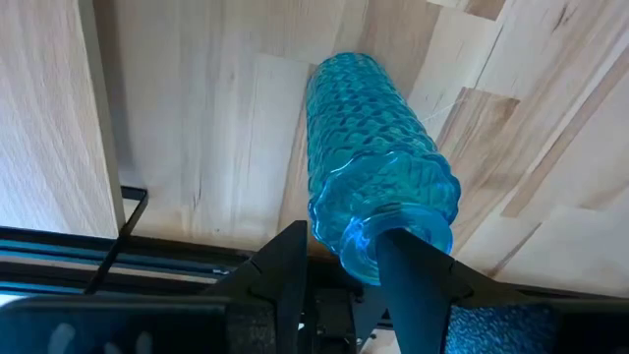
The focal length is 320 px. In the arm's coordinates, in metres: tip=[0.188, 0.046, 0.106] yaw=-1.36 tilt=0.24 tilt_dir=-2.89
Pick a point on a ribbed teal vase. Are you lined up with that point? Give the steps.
Ribbed teal vase: pixel (383, 185)
Spot straight below the gripper: (346, 235)
Offset right in the picture ~ 0.010 m
Offset up in the picture ~ 0.021 m
Picture right, in the arm's axes = (cos(yaw), sin(yaw)) = (cos(-1.36), sin(-1.36)) = (0.209, -0.978)
Picture up, in the arm's axes = (-sin(yaw), cos(yaw)) = (0.978, 0.209)
Move = offset right * picture right + offset up * picture up = 0.010 * (0.209, -0.978) + 0.021 * (0.978, 0.209) = (0.023, -0.005) m
Goal = tip + move = (0.188, 0.046) + (0.023, -0.005) = (0.211, 0.041) m
Length of the move = sqrt(0.023**2 + (-0.005)**2) = 0.024 m
Lined up (within 0.02 m)? 0.024 >= 0.02, so no
